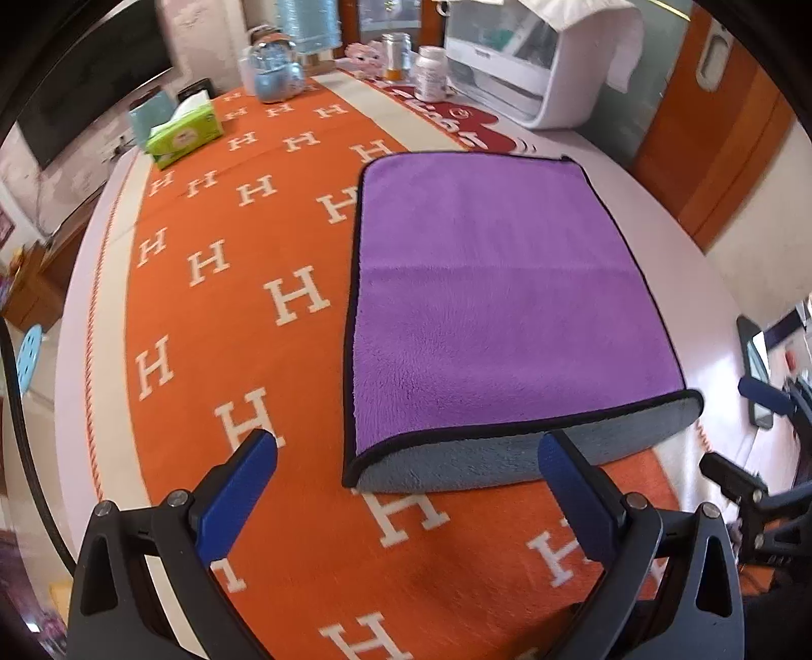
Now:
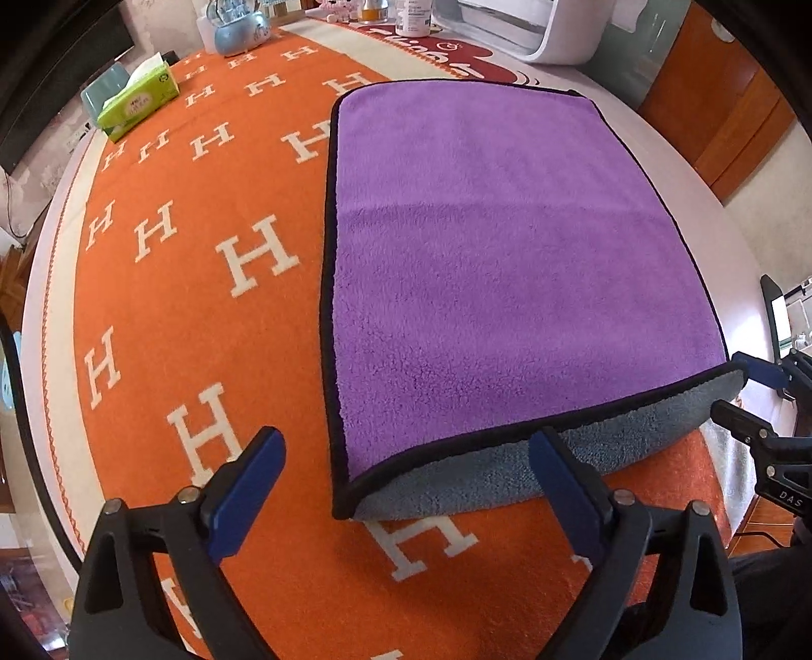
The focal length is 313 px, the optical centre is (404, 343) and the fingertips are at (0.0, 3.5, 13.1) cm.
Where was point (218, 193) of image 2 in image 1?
[264, 240]
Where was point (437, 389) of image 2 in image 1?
[423, 400]
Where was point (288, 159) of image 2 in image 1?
[322, 218]
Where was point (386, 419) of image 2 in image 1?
[386, 419]
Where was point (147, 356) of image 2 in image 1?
[199, 362]
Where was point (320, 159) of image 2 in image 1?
[348, 222]
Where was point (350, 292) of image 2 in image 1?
[367, 330]
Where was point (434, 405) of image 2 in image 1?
[420, 412]
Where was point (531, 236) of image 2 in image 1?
[505, 294]
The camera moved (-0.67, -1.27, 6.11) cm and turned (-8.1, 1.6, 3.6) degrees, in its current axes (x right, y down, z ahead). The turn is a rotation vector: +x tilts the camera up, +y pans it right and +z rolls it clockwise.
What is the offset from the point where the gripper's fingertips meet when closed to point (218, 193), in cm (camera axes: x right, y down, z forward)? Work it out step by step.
Same point in image 1: (264, 240)
Lens distortion: too large to triangulate
Depth ~ 18.8 cm
Right of the camera ~ -14.1 cm
Down from the camera ~ -11.4 cm
From the fingertips = (right, down, depth) - fingertips = (-14.1, -11.4, 18.8) - (0.0, 3.5, 13.1) = (-14.1, -14.9, 5.7) cm
Is that point where the fingertips would close? no
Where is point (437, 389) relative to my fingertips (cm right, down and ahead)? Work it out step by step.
Same point in image 1: (423, 400)
Lens distortion: small
Corrected for the turn = (423, 400) rotated by (8.1, -1.6, -3.6) degrees = (416, 354)
Shift in y = 354 - 389 = -35 px
Pixels from centre = 354 - 343 = 11 px
Depth = (focal length * move down - pixels from centre * move ahead) / shift = (313 * (-1.27) - 11 * 6.11) / (-35) = (-397.51 - 67.21) / (-35) = -464.72 / (-35) = 13.3 cm
Right of the camera = (x - centre x) * depth / focal length = (437 - 404) * 13.3 / 313 = 1.4 cm
Down from the camera = (y - centre y) * depth / focal length = (389 - 343) * 13.3 / 313 = 2.0 cm
From the fingertips = (right, down, depth) - fingertips = (1.4, 2.0, 13.3) - (0.0, 3.5, 13.1) = (1.4, -1.5, 0.2) cm
Is that point where the fingertips would close? maybe
